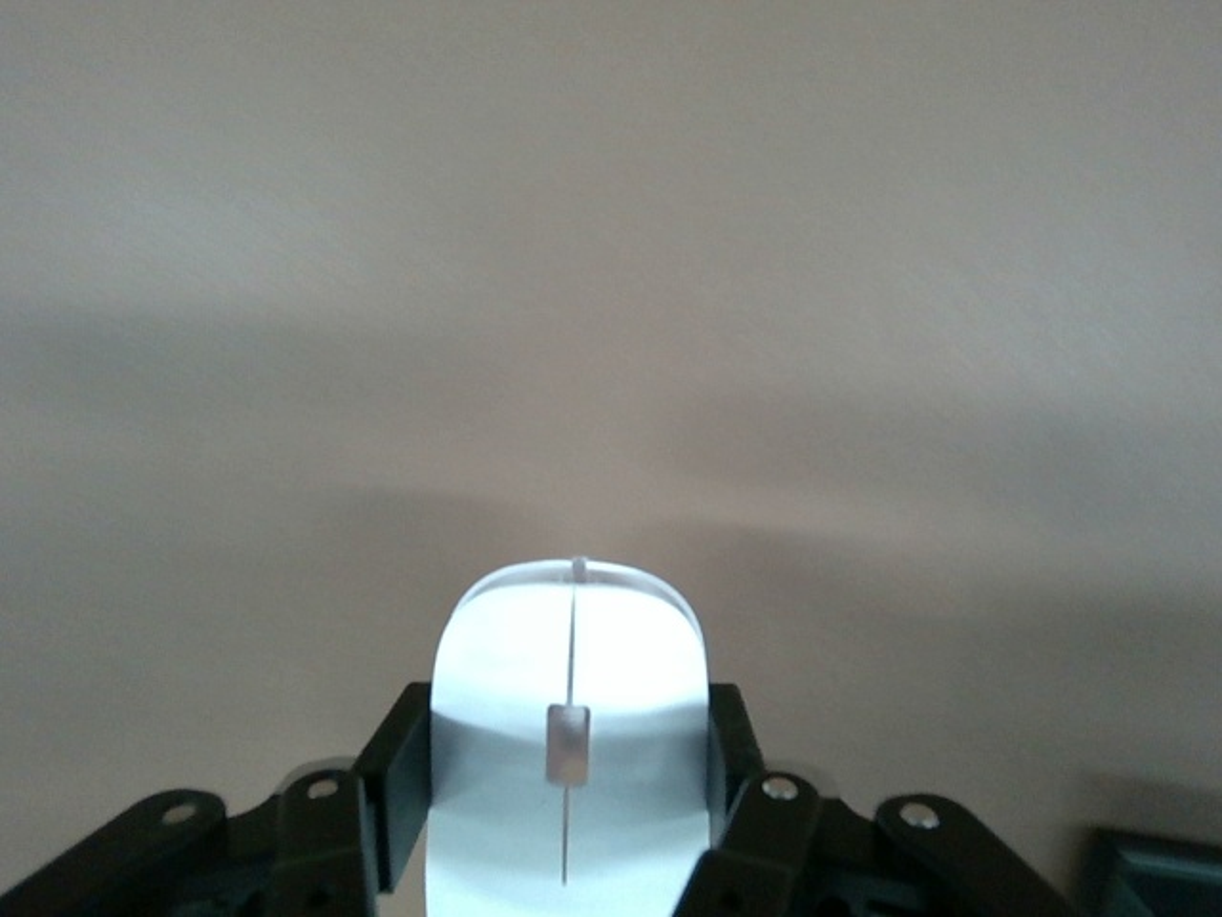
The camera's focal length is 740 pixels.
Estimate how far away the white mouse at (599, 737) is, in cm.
13.7
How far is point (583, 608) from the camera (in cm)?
13.3
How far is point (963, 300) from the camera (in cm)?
22.0
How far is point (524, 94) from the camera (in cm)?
21.4
